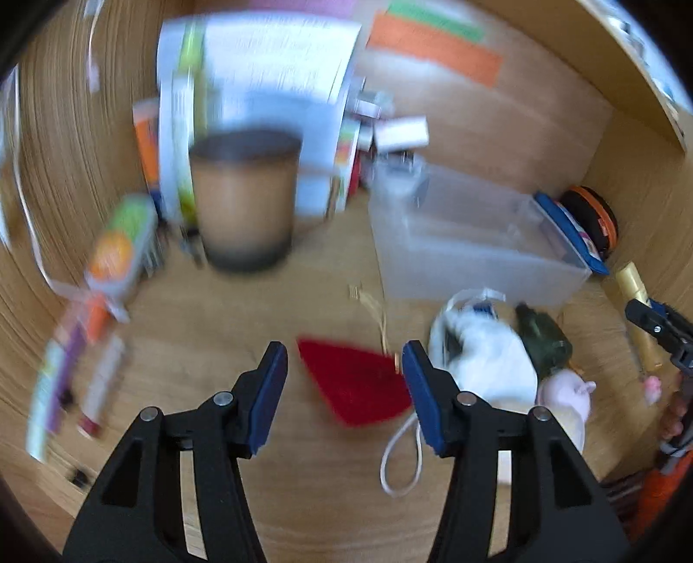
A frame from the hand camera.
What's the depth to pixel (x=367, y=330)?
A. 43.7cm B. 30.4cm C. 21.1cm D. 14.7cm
C. 21.1cm
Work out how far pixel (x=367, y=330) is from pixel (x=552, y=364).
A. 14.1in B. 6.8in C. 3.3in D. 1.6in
B. 6.8in
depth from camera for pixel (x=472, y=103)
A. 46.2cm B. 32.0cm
B. 32.0cm
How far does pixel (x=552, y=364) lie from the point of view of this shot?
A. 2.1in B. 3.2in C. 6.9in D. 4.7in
C. 6.9in
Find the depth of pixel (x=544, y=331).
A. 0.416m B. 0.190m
B. 0.190m
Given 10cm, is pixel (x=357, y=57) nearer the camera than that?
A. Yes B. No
B. No
